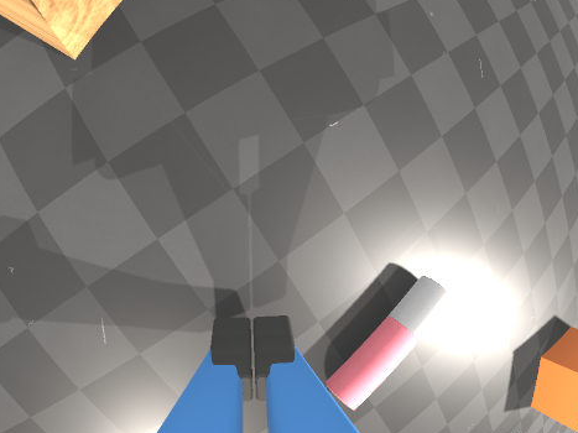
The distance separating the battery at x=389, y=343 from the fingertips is 1.8 in.
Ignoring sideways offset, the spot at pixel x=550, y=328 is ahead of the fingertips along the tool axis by 1.3 in.
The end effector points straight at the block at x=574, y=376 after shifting 7.2 in right and 2.7 in down.
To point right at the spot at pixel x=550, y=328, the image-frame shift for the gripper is down.
